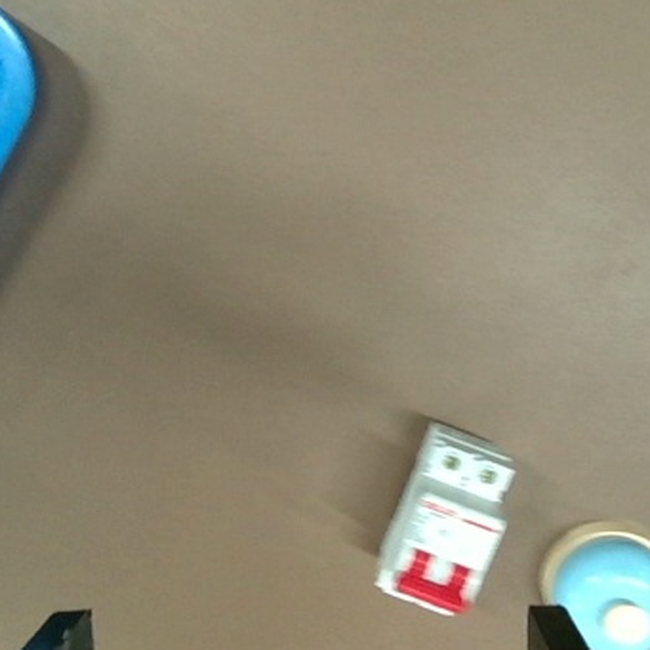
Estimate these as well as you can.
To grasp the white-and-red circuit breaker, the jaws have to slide right.
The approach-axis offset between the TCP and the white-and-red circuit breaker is one hundred forty-five millimetres.
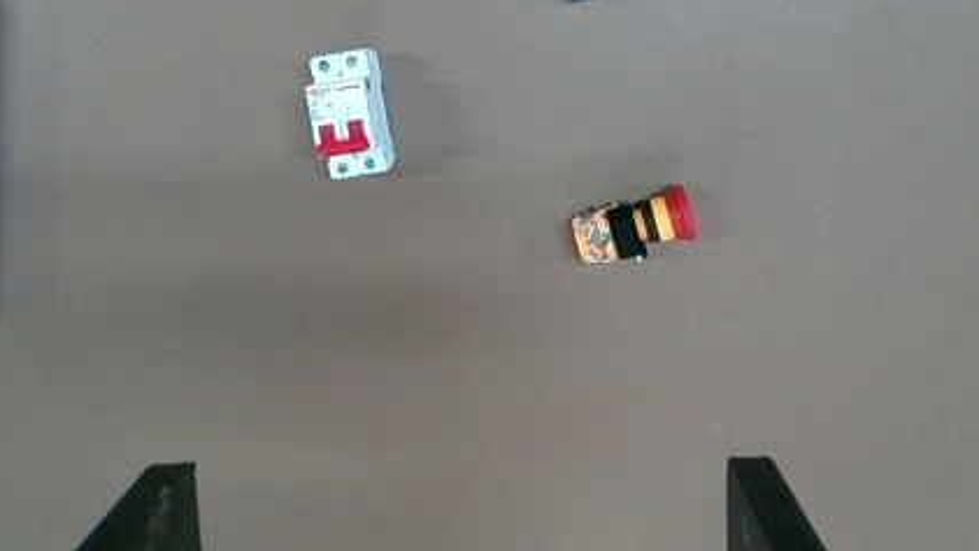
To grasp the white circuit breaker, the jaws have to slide left.
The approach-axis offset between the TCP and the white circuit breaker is three hundred eighty-one millimetres.
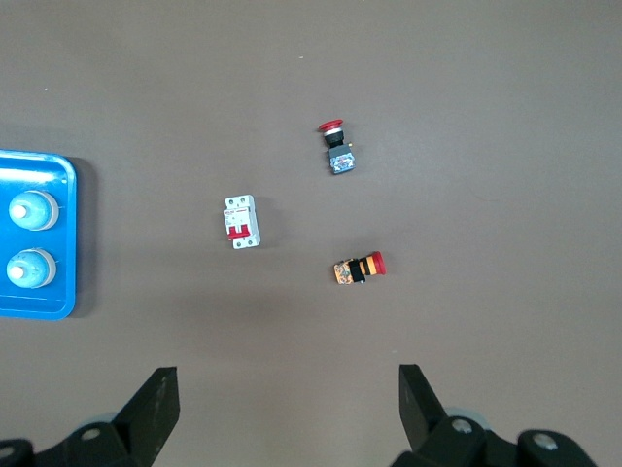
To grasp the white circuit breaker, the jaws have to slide left.
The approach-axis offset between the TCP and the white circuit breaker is three hundred eighty-five millimetres.
